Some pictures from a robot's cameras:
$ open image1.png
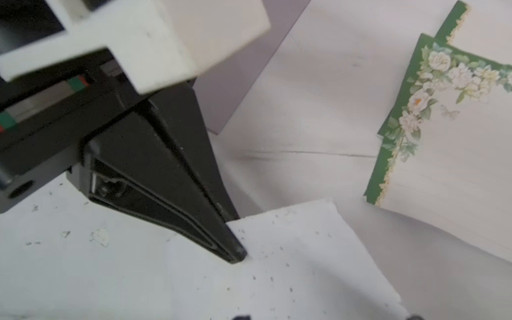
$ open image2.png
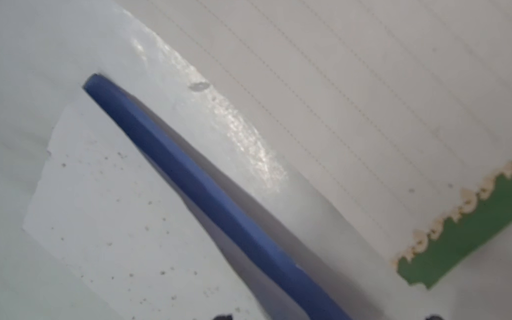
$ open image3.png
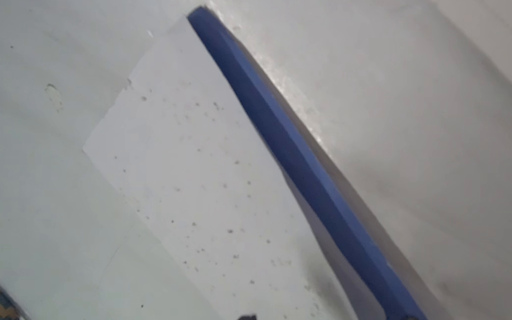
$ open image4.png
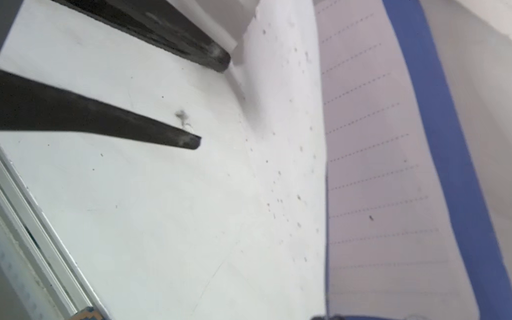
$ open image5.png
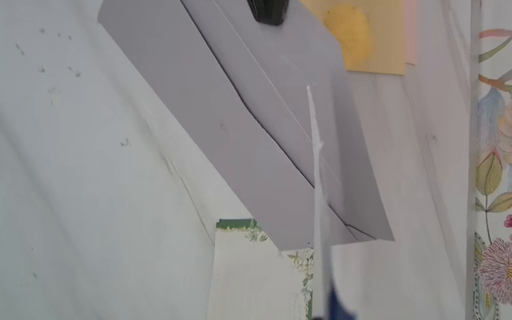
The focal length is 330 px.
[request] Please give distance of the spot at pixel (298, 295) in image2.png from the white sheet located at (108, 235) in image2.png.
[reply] 8.1 cm
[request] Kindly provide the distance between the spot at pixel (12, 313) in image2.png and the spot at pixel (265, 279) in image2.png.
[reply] 14.9 cm
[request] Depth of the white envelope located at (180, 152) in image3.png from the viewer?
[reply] 12.6 cm
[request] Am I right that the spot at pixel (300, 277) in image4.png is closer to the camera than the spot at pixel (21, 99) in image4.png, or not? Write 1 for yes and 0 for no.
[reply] 0
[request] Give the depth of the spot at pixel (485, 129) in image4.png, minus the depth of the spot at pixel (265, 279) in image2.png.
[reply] -3.1 cm
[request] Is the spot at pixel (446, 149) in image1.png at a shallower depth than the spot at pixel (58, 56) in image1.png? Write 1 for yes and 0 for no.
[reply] 0
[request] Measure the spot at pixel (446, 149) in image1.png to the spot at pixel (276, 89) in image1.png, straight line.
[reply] 12.0 cm
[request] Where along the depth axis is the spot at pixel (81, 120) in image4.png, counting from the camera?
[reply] 9.8 cm
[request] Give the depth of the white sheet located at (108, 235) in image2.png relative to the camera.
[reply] 15.0 cm
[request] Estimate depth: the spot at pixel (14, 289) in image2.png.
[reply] 19.2 cm
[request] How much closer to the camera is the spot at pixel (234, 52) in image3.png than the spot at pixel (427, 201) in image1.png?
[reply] 8.1 cm
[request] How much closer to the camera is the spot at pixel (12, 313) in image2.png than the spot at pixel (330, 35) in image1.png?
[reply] 4.3 cm
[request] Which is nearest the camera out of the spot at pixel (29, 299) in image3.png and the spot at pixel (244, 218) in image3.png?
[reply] the spot at pixel (244, 218) in image3.png
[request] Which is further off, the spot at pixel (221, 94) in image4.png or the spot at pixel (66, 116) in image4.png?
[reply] the spot at pixel (221, 94) in image4.png
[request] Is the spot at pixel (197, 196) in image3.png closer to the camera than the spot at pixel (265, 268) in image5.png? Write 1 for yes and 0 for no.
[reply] 1
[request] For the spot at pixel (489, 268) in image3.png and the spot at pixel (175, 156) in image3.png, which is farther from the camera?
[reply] the spot at pixel (175, 156) in image3.png
